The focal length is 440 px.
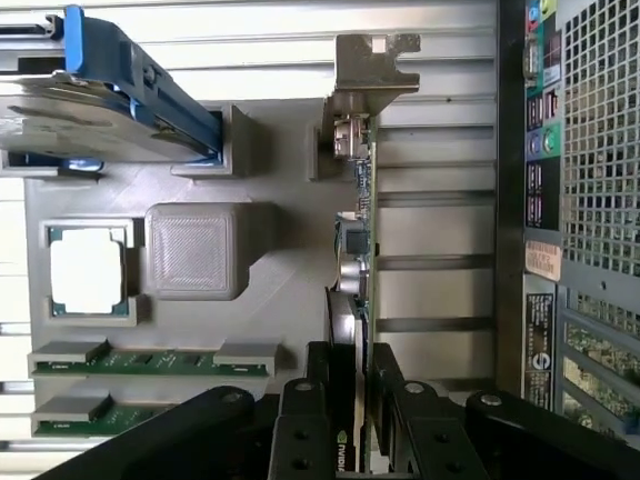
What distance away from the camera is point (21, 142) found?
19.6 cm

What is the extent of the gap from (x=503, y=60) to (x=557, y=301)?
0.466ft

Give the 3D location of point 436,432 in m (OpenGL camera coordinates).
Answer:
(0.023, -0.038, -0.087)

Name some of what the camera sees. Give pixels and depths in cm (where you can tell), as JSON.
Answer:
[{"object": "gpu", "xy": [363, 242]}, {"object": "square silver processor chip", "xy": [86, 273], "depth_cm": 25.6}, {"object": "grey fixture", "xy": [282, 296], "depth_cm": 27.0}]

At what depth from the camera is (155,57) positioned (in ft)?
0.882

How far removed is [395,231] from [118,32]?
0.195 m

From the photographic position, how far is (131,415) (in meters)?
0.267

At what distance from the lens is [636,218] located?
160 mm

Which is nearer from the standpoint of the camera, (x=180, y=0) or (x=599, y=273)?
(x=599, y=273)

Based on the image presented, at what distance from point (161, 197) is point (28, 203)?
0.281 feet

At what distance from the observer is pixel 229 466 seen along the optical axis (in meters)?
0.097

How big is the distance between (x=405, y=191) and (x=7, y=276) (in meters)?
0.262

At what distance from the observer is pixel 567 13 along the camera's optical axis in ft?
0.662

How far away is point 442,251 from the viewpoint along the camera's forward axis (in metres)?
0.273

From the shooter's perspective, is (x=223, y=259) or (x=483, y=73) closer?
(x=223, y=259)

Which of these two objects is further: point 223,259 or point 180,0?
point 180,0

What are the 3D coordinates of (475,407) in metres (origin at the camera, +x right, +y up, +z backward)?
(0.036, -0.039, -0.101)

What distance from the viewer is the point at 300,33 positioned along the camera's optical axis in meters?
0.265
